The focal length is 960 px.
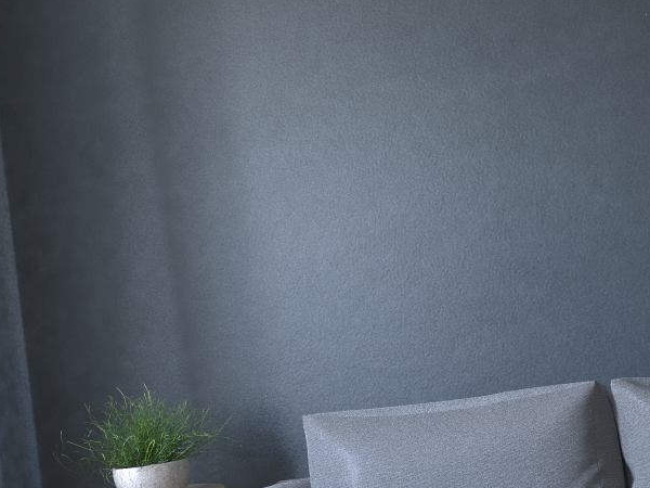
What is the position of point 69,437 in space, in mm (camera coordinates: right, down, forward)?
(-933, 707, 3466)

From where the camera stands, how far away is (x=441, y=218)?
3.00m

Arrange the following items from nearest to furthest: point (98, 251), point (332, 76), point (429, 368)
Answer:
point (429, 368)
point (332, 76)
point (98, 251)

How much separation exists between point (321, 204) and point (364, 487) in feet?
3.18

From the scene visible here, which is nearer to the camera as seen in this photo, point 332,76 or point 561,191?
point 561,191

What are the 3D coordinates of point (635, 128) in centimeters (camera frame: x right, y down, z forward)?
(89, -33, 281)

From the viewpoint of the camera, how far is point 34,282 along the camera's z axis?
11.7 feet

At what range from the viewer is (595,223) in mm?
2830

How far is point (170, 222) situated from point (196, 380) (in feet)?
1.83

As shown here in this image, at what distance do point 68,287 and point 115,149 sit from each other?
538 millimetres

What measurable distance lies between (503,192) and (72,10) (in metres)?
1.77

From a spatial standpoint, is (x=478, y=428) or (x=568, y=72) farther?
(x=568, y=72)

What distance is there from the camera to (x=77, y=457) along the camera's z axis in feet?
11.3

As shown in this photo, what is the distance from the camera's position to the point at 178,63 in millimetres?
3399

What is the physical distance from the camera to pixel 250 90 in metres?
3.29

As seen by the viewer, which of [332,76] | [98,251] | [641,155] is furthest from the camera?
[98,251]

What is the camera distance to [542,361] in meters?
2.86

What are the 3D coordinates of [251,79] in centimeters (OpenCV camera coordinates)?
(-25, -56, 329)

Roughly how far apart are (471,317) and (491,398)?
364 mm

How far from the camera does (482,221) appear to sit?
2.95 m

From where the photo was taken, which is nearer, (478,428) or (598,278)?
(478,428)

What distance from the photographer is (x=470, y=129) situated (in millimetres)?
2989

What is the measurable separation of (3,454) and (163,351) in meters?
0.80
